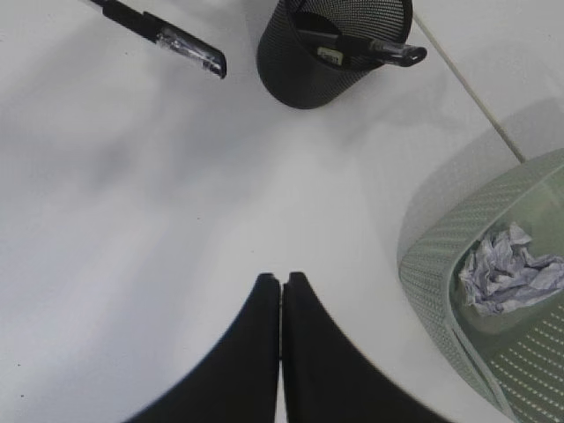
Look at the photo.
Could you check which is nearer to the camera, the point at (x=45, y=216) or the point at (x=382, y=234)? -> point at (x=45, y=216)
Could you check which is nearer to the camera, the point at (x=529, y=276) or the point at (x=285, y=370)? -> point at (x=285, y=370)
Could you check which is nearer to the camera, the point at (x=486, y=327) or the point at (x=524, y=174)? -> point at (x=524, y=174)
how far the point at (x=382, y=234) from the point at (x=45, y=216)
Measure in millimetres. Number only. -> 264
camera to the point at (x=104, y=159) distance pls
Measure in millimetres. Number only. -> 326
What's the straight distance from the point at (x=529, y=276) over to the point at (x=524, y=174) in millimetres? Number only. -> 83
